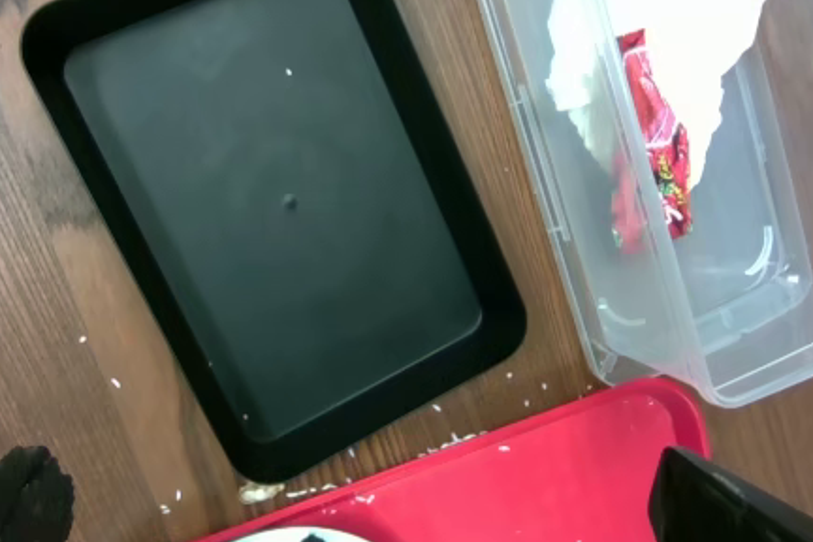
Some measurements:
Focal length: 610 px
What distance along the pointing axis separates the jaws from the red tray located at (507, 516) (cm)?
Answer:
21.6
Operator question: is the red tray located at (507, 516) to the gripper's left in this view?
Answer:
No
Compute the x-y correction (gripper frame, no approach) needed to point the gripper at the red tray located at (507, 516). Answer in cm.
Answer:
9.7 right, then 25.4 down
